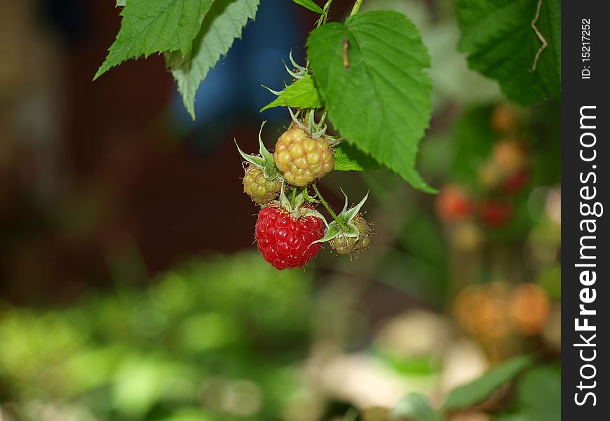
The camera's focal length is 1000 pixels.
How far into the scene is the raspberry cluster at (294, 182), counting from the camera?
~27.9 cm.
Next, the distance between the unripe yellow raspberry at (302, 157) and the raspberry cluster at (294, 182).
~0.9 cm.
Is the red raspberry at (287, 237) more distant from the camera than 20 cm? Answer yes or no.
Yes.
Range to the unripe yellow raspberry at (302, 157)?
~27.3 cm.
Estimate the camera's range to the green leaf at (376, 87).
~26.6 cm.
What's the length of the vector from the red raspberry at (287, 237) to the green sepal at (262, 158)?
~2.4 cm.
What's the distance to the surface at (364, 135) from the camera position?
~26.3 cm.
